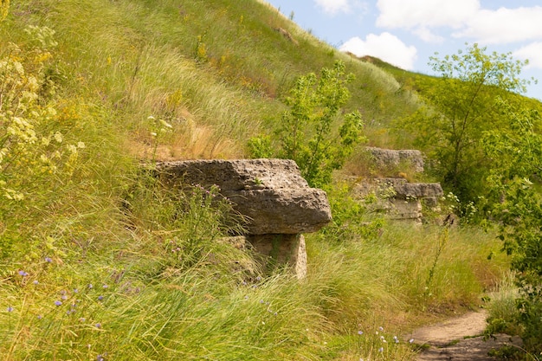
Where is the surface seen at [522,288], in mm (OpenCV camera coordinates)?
(2487, 1070, 6062)

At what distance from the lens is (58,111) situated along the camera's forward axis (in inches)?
225

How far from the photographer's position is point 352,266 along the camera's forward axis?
6.91 metres

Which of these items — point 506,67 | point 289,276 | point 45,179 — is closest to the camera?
point 45,179

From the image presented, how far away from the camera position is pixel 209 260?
17.3ft

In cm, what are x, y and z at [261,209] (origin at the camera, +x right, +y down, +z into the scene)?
(-10, 30, 621)

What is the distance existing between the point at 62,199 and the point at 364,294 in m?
3.37

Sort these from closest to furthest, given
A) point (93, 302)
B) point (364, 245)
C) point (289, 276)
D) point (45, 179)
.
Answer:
1. point (93, 302)
2. point (45, 179)
3. point (289, 276)
4. point (364, 245)

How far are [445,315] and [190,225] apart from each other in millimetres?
4038

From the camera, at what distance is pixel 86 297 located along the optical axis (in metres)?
3.07

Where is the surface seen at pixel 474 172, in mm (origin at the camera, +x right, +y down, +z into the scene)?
(4747, -182, 14336)

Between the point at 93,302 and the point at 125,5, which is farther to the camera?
the point at 125,5

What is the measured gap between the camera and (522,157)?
5703 mm

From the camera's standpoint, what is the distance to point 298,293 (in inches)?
220

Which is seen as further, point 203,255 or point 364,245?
point 364,245

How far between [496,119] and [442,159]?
1.56 m

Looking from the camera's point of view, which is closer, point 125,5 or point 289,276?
point 289,276

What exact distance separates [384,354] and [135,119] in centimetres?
378

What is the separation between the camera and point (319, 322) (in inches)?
221

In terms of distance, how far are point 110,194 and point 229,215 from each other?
4.11 ft

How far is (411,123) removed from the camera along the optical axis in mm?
15055

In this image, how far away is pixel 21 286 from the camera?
12.5 ft

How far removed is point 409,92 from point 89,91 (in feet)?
61.4
